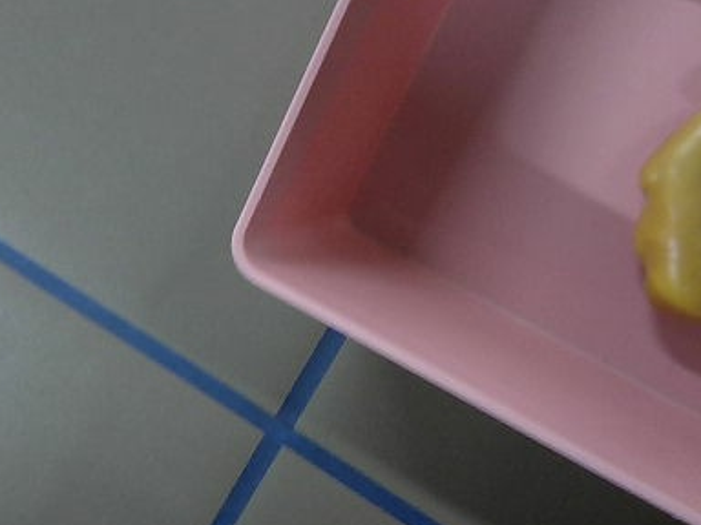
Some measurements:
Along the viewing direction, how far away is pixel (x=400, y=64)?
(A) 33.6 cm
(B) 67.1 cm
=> (A)
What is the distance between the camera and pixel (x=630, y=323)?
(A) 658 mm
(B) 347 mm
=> (B)
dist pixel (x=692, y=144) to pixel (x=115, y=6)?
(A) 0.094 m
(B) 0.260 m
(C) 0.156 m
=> (B)
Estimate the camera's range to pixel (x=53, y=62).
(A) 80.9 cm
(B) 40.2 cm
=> (B)
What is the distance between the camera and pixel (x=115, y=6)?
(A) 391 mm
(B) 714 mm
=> (A)
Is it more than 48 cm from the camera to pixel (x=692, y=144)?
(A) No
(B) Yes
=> (A)
